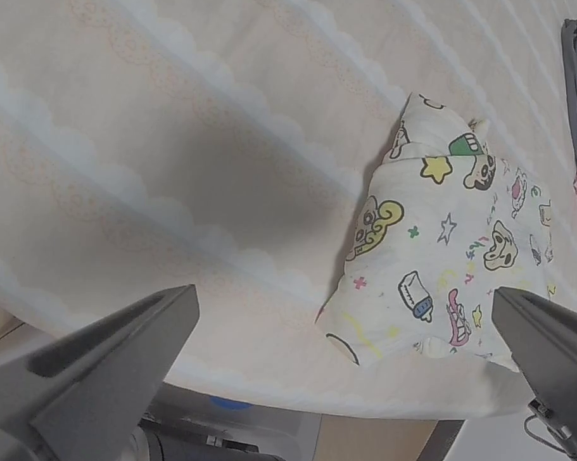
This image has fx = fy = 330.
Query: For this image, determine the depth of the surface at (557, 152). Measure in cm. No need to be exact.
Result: 38
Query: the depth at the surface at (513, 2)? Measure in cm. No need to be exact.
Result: 28
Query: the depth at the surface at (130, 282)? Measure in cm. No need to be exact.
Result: 17
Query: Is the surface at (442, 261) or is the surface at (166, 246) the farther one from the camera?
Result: surface at (442, 261)
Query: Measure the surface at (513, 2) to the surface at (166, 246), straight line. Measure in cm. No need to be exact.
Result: 46
